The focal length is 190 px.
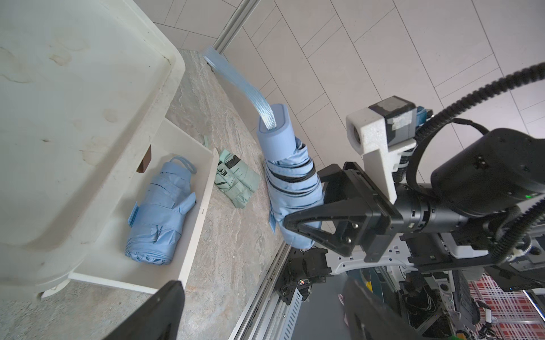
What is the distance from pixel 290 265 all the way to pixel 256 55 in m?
0.72

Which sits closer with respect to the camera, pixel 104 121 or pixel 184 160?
pixel 104 121

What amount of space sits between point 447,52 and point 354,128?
23.66 inches

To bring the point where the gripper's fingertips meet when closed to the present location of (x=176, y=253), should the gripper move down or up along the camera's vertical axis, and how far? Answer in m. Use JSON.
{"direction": "down", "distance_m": 0.058}

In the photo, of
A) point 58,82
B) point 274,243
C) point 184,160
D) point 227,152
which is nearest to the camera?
point 58,82

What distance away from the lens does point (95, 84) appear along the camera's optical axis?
17.4 centimetres

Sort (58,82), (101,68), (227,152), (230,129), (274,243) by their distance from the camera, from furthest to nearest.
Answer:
(230,129) → (274,243) → (227,152) → (101,68) → (58,82)

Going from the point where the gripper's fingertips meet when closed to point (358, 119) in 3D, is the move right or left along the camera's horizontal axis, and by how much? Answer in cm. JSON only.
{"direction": "right", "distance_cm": 8.6}

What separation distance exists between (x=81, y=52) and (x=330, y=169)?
10.80 inches

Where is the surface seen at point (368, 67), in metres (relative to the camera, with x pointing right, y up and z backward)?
(0.327, 0.328, -0.599)

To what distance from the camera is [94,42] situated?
18.6 cm

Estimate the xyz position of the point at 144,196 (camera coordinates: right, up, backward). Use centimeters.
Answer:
(-18.8, -2.6, -29.9)

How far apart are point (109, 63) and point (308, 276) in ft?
1.97

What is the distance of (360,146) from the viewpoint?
7.01 inches

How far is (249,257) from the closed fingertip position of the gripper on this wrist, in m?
0.48

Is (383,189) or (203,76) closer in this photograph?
(383,189)

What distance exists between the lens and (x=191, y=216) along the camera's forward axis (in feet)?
1.05

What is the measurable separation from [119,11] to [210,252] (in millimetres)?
425

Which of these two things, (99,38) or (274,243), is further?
(274,243)

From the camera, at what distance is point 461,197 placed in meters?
0.19

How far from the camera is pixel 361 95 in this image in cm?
63.5

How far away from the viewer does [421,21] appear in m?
0.51

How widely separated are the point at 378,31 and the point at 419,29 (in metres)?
0.10

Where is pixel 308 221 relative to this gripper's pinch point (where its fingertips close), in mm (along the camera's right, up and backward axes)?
(43, 10, -93)

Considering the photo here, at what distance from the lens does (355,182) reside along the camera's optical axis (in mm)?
205

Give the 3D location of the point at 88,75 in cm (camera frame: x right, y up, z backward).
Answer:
(-15.9, 8.7, -17.2)

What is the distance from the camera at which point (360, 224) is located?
0.587ft
